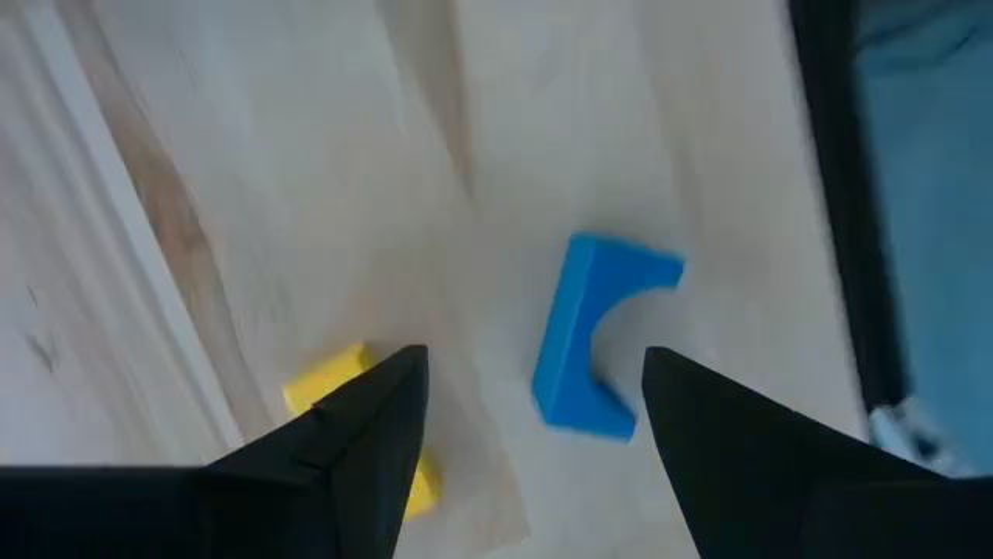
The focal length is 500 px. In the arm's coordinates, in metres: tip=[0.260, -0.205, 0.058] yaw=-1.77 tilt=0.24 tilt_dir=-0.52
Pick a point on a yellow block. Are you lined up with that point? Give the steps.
Yellow block: pixel (312, 385)
Where the gripper would land: (513, 312)
Offset right in the image: about -0.069 m
Offset up in the image: about -0.023 m
Image right, in the arm's axes = (cos(yaw), sin(yaw)) = (cos(-1.77), sin(-1.77)) = (-0.198, -0.980)
Image up, in the arm's axes = (-sin(yaw), cos(yaw)) = (0.980, -0.198)
Move = offset right * image right + offset up * image up = -0.069 * (-0.198, -0.980) + (-0.023) * (0.980, -0.198) = (-0.009, 0.072) m
Goal = tip + move = (0.260, -0.205) + (-0.009, 0.072) = (0.251, -0.133) m
Distance to move = sqrt((-0.009)^2 + 0.072^2) = 0.073 m
Lined up (within 0.02 m)? 0.073 >= 0.02, so no
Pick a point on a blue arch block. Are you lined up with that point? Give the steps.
Blue arch block: pixel (612, 269)
Where the gripper would land: (513, 312)
Offset right in the image: about 0.028 m
Offset up in the image: about 0.017 m
Image right, in the arm's axes = (cos(yaw), sin(yaw)) = (cos(-1.77), sin(-1.77)) = (-0.198, -0.980)
Image up, in the arm's axes = (-sin(yaw), cos(yaw)) = (0.980, -0.198)
Move = offset right * image right + offset up * image up = 0.028 * (-0.198, -0.980) + 0.017 * (0.980, -0.198) = (0.011, -0.031) m
Goal = tip + move = (0.260, -0.205) + (0.011, -0.031) = (0.271, -0.236) m
Distance to move = sqrt(0.011^2 + (-0.031)^2) = 0.033 m
Lined up (within 0.02 m)? 0.033 >= 0.02, so no
